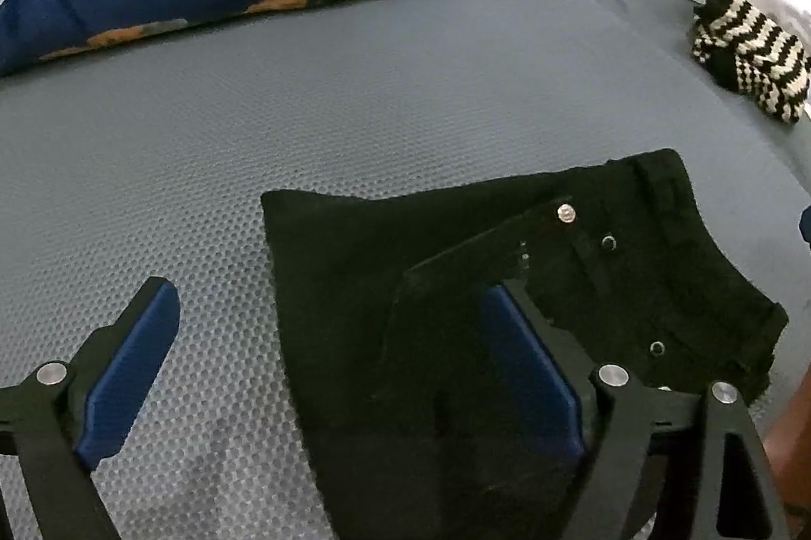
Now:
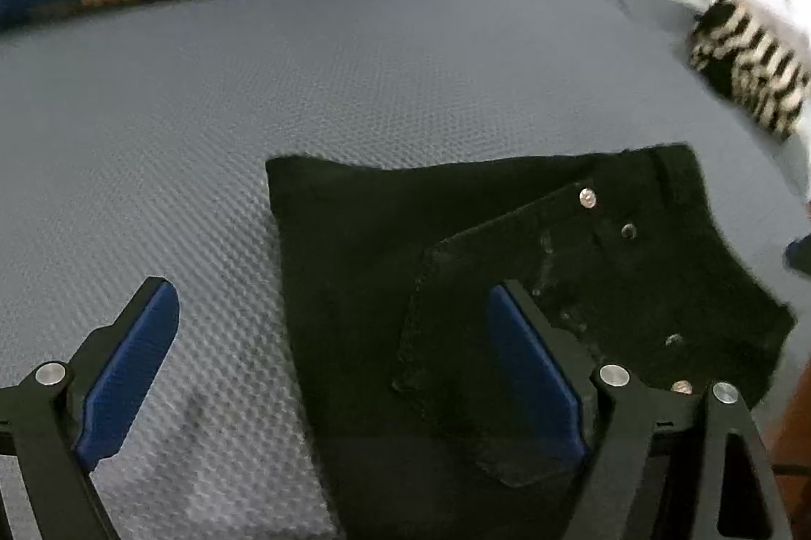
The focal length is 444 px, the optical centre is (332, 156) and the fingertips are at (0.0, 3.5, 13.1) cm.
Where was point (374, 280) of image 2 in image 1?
[354, 305]
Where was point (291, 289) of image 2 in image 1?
[278, 314]
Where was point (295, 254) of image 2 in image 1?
[286, 282]
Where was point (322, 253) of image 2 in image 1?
[306, 281]
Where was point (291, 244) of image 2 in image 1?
[283, 273]
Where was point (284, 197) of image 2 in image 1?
[277, 230]
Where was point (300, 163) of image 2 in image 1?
[292, 197]
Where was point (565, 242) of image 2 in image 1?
[542, 258]
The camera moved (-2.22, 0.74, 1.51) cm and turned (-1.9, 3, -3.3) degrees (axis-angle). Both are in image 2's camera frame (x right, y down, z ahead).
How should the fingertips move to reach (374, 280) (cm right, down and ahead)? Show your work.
Same point in image 1: (354, 305)
Lens distortion: small
With the camera's turn undone = (354, 305) rotated by (1.9, -3, 3.3) degrees = (323, 289)
Parallax in x = 323 - 374 = -51 px
Pixels from centre = 323 - 332 = -9 px
Depth = (focal length × move right - pixels from centre × move ahead) / parallax = (444 × (-2.22) - (-9) × 1.51) / (-51) = (-985.68 - (-13.59)) / (-51) = -972.09 / (-51) = 19.1 cm
Right of the camera ≈ 1.9 cm
Down from the camera ≈ 5.5 cm
From the fingertips = (right, down, depth) - fingertips = (1.9, 5.5, 19.1) - (0.0, 3.5, 13.1) = (1.9, 2.0, 6.0) cm
Between the fingers? no
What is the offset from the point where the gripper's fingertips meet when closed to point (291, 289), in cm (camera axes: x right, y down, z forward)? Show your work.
Same point in image 1: (278, 314)
Lens distortion: small
With the camera's turn undone = (278, 314) rotated by (1.9, -3, 3.3) degrees = (246, 295)
Parallax in x = 246 - 291 = -45 px
Pixels from centre = 246 - 332 = -86 px
Depth = (focal length × move right - pixels from centre × move ahead) / parallax = (444 × (-2.22) - (-86) × 1.51) / (-45) = (-985.68 - (-129.86)) / (-45) = -855.82 / (-45) = 19.0 cm
Right of the camera ≈ -1.8 cm
Down from the camera ≈ 5.9 cm
From the fingertips = (right, down, depth) - fingertips = (-1.8, 5.9, 19.0) - (0.0, 3.5, 13.1) = (-1.8, 2.4, 5.9) cm
Between the fingers? no
